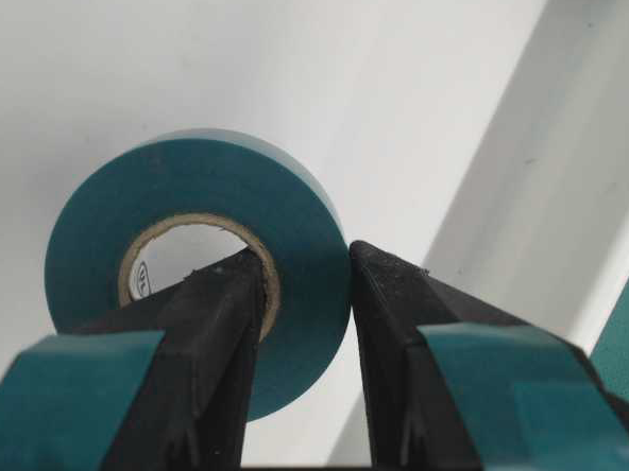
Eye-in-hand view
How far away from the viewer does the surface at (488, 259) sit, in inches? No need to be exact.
8 in
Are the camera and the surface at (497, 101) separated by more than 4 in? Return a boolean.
true
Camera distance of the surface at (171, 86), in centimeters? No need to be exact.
19 cm
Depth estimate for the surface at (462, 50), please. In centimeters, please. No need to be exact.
20 cm
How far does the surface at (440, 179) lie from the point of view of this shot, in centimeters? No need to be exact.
21 cm
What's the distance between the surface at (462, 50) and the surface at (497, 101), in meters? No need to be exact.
0.02 m
